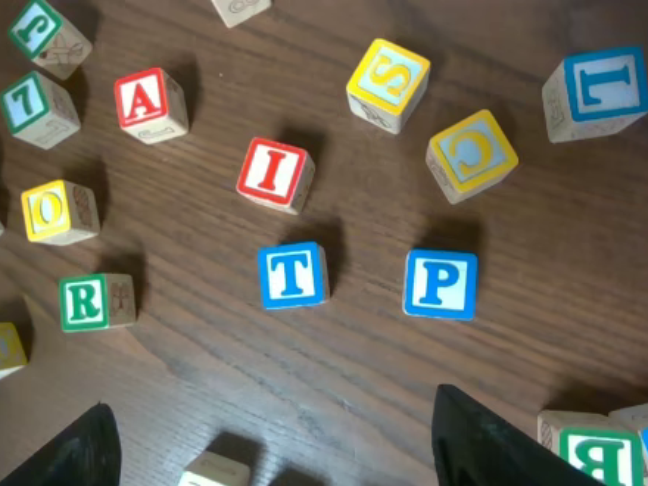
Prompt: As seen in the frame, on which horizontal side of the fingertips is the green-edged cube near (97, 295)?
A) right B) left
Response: B

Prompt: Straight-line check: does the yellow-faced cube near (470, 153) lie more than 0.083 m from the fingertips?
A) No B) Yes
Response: B

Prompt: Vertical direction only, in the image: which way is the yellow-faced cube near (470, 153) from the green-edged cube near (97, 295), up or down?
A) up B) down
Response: A

